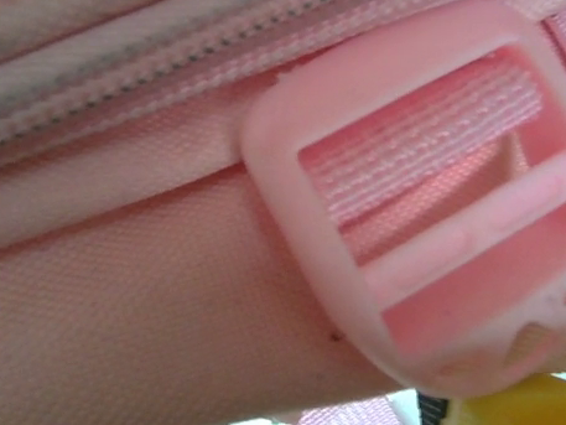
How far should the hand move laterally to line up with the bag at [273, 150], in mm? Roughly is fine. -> left: 7 millimeters
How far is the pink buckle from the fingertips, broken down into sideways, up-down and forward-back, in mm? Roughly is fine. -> right: 17 millimeters, up: 23 millimeters, back: 17 millimeters
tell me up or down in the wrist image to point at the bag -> up
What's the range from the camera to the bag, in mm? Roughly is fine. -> roughly 67 millimeters
